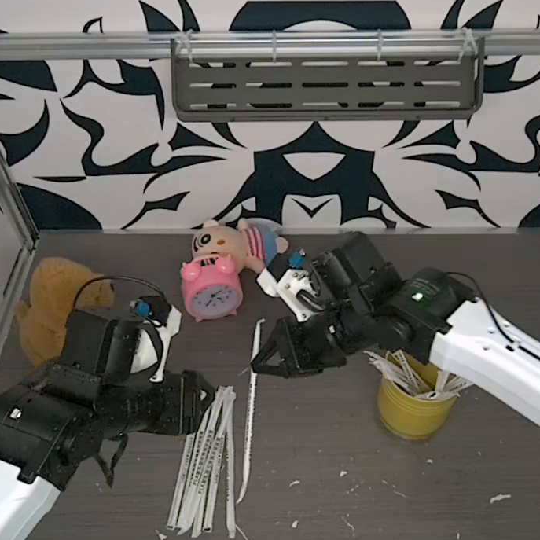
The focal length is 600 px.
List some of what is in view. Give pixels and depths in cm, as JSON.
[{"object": "pink alarm clock", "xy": [211, 284], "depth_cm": 104.3}]
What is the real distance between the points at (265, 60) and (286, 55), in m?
0.04
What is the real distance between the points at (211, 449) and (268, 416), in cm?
10.6
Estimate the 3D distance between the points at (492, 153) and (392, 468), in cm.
62.8
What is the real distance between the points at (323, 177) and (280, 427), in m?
0.50
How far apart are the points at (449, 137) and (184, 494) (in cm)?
77.4
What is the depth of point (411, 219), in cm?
126.5
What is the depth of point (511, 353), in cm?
51.7
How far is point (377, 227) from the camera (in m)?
1.28
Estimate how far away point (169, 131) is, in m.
1.09
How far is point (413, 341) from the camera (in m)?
0.56
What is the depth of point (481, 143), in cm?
112.9
